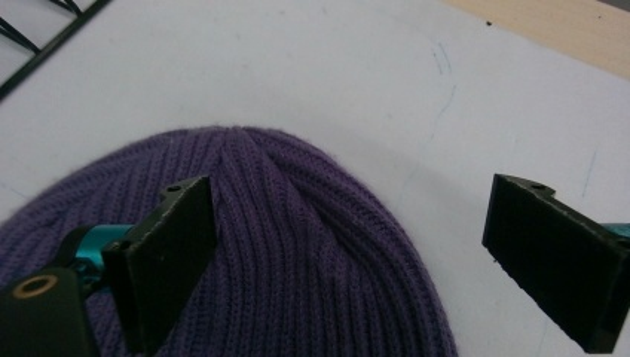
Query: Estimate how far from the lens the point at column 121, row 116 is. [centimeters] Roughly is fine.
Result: Approximately 16 centimeters
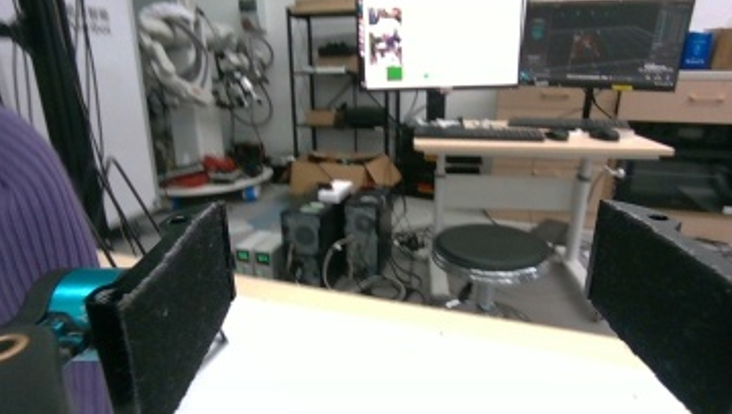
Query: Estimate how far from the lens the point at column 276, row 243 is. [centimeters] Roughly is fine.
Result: Approximately 189 centimeters
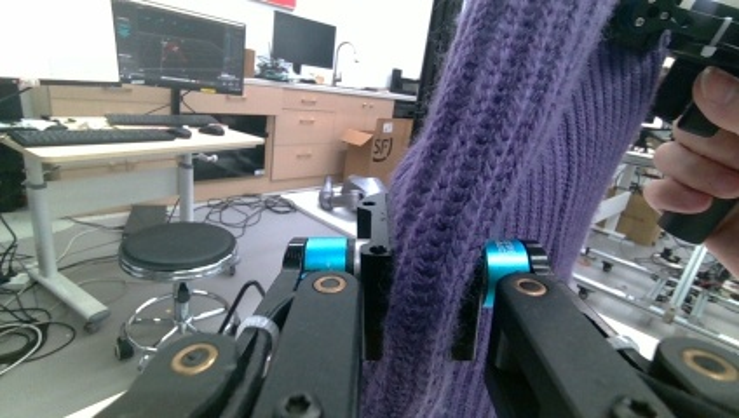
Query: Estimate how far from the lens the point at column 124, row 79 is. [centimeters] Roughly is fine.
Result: Approximately 149 centimeters
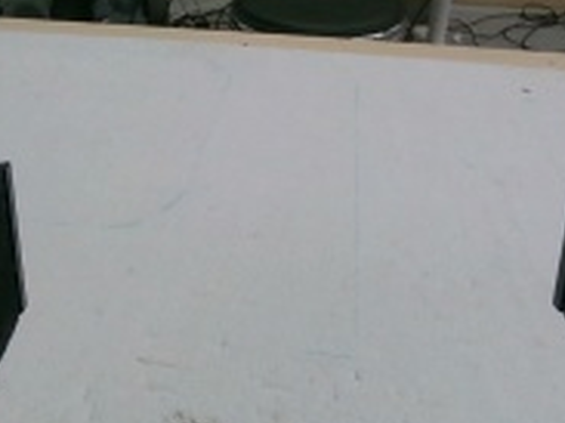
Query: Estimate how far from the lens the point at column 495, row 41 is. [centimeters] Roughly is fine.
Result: Approximately 230 centimeters
